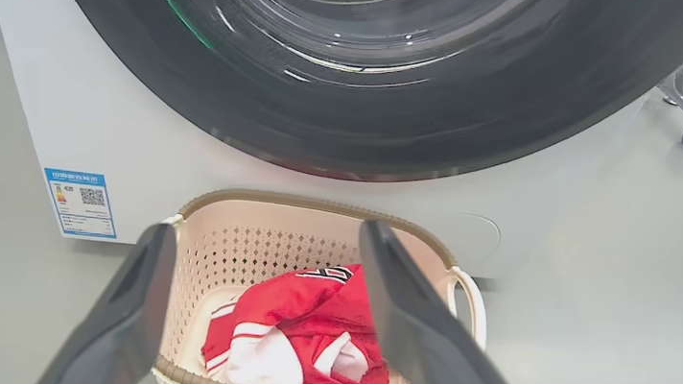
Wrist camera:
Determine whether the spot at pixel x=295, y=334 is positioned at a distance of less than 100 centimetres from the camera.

yes

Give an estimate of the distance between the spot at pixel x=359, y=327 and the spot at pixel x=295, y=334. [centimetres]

6.0 centimetres

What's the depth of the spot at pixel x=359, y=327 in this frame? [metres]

Close to 0.452 metres.

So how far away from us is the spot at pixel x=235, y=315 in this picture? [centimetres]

43.9 centimetres from the camera.

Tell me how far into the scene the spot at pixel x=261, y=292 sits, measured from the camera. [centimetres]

Close to 43.4 centimetres.

